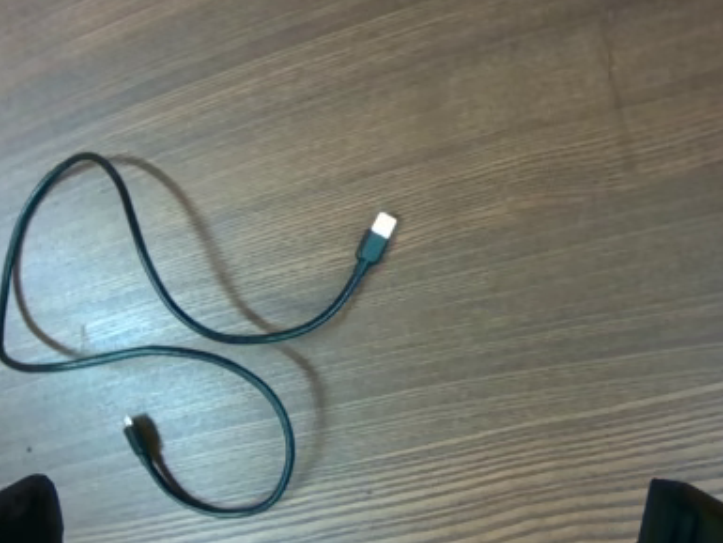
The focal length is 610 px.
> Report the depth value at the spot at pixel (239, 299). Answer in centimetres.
40.2 cm
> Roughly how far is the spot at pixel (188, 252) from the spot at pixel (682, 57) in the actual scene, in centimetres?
32.8 cm
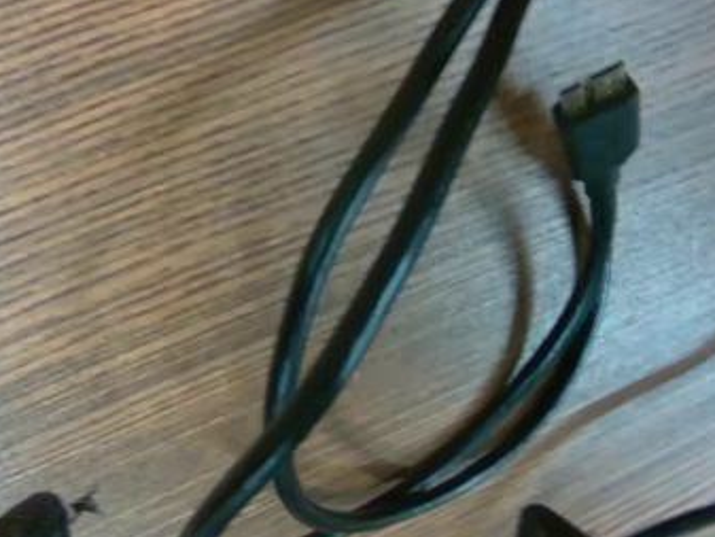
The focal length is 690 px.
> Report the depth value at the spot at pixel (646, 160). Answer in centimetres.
19.7 cm
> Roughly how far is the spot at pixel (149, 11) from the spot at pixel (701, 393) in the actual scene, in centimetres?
20.9 cm
